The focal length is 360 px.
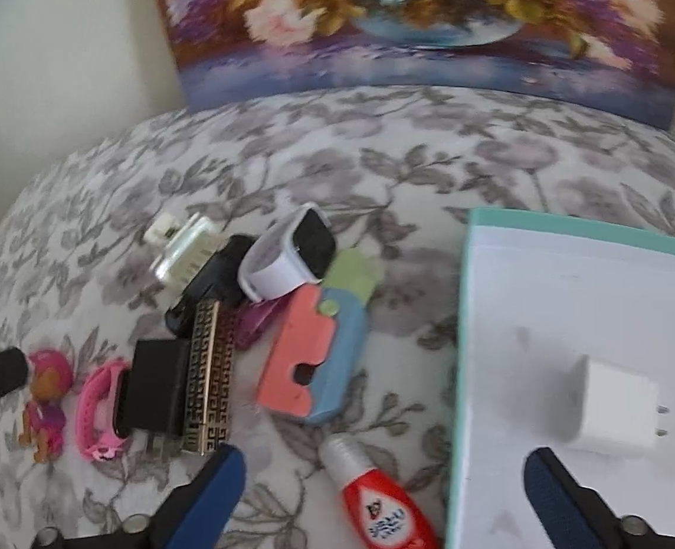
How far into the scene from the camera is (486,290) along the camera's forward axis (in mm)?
190

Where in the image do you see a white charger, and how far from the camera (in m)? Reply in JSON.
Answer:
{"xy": [614, 408], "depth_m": 0.114}

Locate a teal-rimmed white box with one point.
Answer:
(459, 343)

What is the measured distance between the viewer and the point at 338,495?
0.146m

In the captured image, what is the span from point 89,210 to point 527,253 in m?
0.450

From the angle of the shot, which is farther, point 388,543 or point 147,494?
point 147,494

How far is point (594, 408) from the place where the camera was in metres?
0.116

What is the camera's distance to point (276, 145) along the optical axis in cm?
31.9

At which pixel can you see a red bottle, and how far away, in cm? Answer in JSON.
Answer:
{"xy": [390, 520], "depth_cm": 12.0}

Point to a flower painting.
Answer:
[422, 6]

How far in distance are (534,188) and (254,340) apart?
0.219 metres

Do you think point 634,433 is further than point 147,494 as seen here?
No

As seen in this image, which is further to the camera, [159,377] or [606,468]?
[159,377]

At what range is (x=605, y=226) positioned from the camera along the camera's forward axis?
17.0cm

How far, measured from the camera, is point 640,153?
0.248 metres

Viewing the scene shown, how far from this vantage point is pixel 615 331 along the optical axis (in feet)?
0.522

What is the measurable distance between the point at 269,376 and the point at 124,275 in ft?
0.604

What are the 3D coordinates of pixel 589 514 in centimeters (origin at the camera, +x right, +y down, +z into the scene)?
(5.7, 5.3, 5.4)

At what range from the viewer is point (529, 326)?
0.566 feet

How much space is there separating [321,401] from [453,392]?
2.57 inches

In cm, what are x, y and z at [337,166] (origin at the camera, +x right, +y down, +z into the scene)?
(-0.2, -8.7, 28.2)
